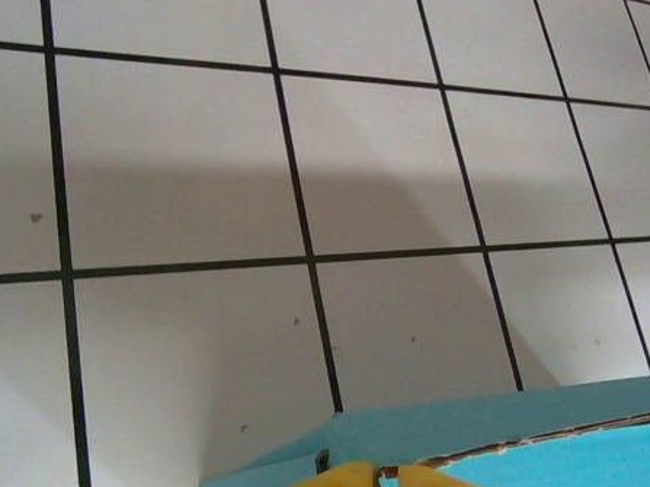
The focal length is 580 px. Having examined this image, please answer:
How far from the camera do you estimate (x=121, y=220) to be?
24.2 cm

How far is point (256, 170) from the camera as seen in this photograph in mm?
272

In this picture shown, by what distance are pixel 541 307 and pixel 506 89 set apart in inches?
5.51

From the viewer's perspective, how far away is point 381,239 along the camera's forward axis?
28.3cm

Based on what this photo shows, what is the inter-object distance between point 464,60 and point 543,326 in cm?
16.6

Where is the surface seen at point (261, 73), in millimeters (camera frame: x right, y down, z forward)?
(-31, -83, 293)

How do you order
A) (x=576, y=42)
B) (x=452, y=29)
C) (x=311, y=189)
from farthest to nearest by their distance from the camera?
1. (x=576, y=42)
2. (x=452, y=29)
3. (x=311, y=189)

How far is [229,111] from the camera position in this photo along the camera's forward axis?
0.28 metres

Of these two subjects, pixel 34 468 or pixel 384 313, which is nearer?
pixel 34 468

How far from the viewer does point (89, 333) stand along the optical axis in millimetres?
222

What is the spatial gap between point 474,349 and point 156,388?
15.0cm

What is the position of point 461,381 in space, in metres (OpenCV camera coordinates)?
(0.066, 0.067, 0.270)

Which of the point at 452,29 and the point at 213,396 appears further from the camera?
the point at 452,29

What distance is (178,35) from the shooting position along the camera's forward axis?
0.28 meters

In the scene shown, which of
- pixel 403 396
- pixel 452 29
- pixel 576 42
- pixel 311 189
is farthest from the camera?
pixel 576 42

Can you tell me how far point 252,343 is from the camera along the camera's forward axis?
242 mm

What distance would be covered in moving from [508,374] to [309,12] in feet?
0.71

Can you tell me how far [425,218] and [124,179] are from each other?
14.4cm

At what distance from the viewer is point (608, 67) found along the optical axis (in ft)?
1.33

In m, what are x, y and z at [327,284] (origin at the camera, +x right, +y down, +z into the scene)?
(0.002, 0.019, 0.264)

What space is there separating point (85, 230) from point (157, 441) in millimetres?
87

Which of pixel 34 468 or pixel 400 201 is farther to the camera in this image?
pixel 400 201

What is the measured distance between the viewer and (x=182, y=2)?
0.955ft
